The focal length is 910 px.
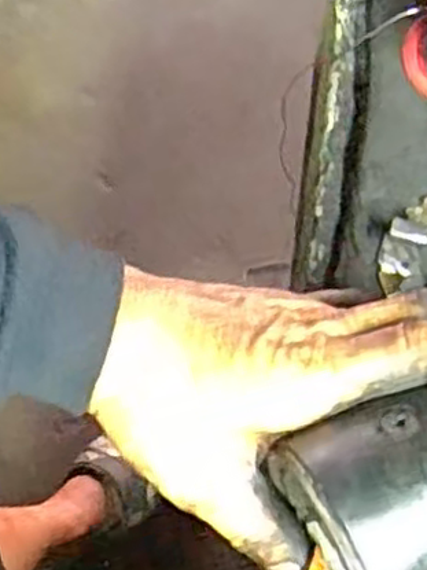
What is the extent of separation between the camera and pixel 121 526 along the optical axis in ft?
3.485

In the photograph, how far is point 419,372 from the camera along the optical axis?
31.4cm

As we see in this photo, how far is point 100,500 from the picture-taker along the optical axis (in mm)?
1053

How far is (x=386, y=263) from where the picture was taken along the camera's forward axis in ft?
1.325

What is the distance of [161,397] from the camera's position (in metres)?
0.333

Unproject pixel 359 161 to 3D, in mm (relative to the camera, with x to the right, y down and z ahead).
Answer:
(69, -58, 430)

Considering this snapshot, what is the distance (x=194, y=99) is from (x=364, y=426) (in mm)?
1107

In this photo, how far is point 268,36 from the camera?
139.1 centimetres

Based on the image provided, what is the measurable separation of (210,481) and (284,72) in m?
1.093

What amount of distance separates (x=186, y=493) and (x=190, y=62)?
1.141 m

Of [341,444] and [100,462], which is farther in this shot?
[100,462]

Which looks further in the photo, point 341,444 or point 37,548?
point 37,548

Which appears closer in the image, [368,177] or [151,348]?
[151,348]

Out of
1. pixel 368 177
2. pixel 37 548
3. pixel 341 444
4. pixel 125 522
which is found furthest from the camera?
pixel 125 522

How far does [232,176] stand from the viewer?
1.300m

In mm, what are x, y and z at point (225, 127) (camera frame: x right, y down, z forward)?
(19, -230, 1332)

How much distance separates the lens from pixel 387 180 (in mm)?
420

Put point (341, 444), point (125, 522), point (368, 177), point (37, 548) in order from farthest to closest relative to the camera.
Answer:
1. point (125, 522)
2. point (37, 548)
3. point (368, 177)
4. point (341, 444)

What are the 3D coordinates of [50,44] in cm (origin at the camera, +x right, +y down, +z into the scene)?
(-25.1, -37.1, 142.4)

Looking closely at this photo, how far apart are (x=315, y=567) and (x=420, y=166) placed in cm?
18.9

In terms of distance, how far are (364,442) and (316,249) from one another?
5.67 inches

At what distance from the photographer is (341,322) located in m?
0.337

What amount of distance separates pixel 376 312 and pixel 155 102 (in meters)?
1.096
